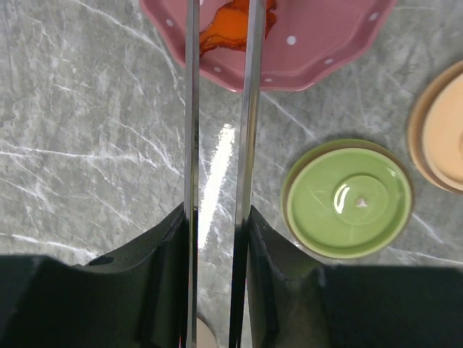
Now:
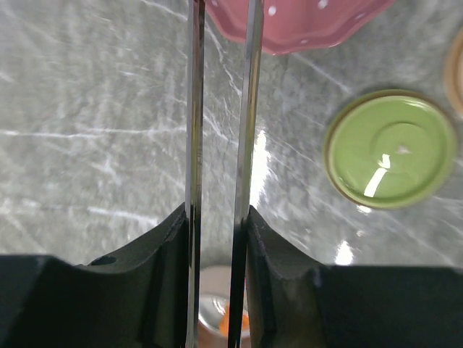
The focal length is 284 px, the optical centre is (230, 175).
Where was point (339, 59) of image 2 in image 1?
[305, 101]
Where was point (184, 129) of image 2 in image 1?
[129, 158]
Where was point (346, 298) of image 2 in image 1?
on the gripper
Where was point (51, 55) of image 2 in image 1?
out of view
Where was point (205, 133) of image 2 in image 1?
[154, 164]
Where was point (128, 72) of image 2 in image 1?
[64, 86]
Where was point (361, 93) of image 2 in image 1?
[325, 139]
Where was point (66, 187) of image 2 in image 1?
out of view
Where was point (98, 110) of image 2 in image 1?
[26, 126]
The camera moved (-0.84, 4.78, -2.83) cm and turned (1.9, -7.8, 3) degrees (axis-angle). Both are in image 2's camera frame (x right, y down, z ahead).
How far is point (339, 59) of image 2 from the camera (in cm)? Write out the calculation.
Match in image 1: (305, 101)
Lens distortion: small
Without the rotation = (305, 101) rotated by (-1.9, 7.8, -3) degrees = (343, 103)
Disparity in y = 103 − 59 = 44 px
Pixels from centre = 103 − 175 = -72 px
Depth = (focal length × move down − pixels from centre × move ahead) ÷ disparity = (284 × 4.78 − (-72) × (-2.83)) ÷ 44 = (1357.52 − 203.76) ÷ 44 = 1153.76 ÷ 44 = 26.2 cm
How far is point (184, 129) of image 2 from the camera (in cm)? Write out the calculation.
Match in image 1: (129, 158)
Lens distortion: small
Without the rotation = (129, 158) rotated by (-1.9, 7.8, -3) degrees = (170, 172)
Disparity in y = 172 − 129 = 43 px
Pixels from centre = 172 − 175 = -3 px
Depth = (focal length × move down − pixels from centre × move ahead) ÷ disparity = (284 × 4.78 − (-3) × (-2.83)) ÷ 43 = (1357.52 − 8.49) ÷ 43 = 1349.03 ÷ 43 = 31.4 cm
